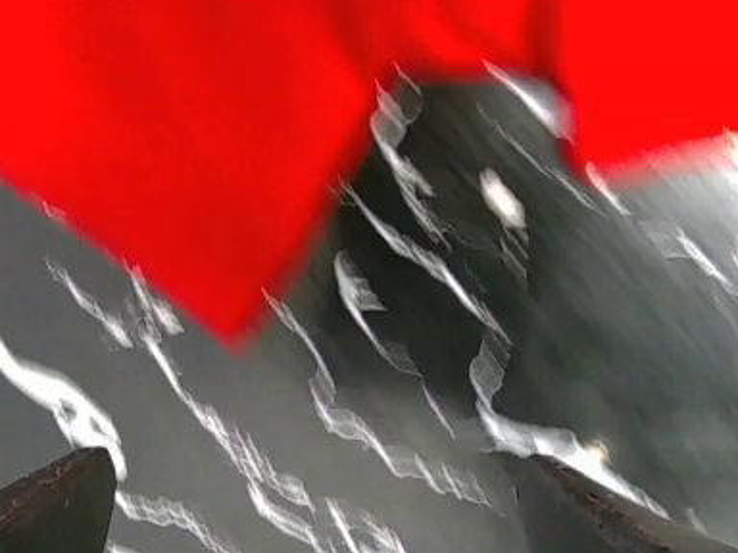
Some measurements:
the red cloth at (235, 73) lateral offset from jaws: left 1.7 centimetres
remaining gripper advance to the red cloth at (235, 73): 6.2 centimetres
